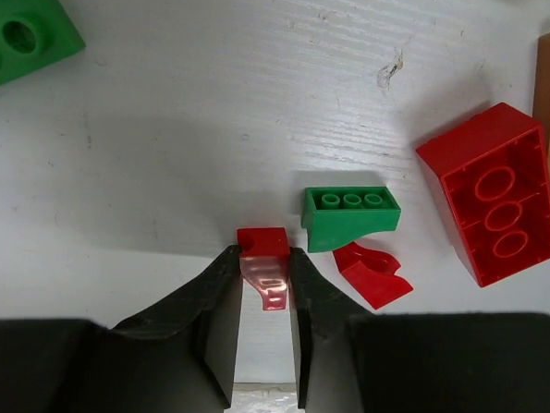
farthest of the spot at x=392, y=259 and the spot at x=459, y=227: The spot at x=392, y=259
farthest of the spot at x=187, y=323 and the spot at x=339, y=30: The spot at x=339, y=30
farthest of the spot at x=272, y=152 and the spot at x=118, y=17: The spot at x=272, y=152
